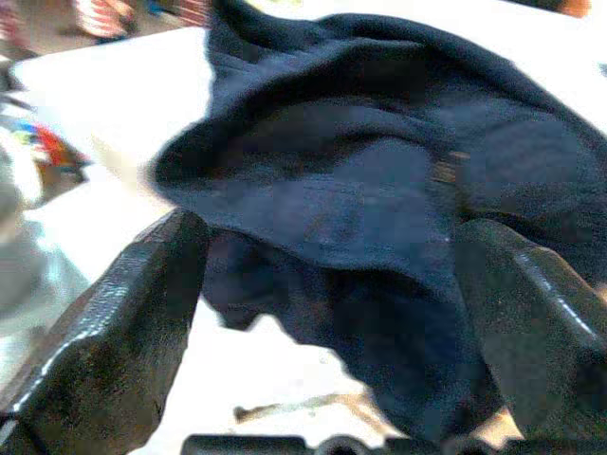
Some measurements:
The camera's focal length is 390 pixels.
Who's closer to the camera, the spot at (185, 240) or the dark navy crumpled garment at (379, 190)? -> The spot at (185, 240), it seems.
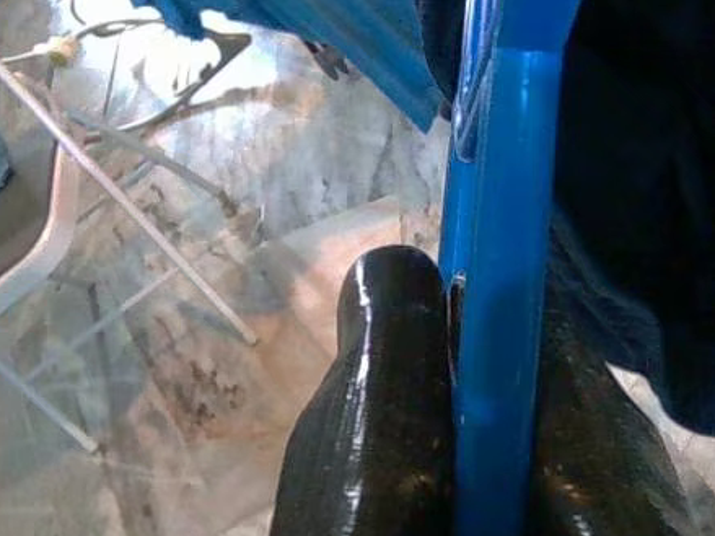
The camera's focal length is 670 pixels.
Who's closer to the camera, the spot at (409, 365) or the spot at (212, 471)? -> The spot at (409, 365), it seems.
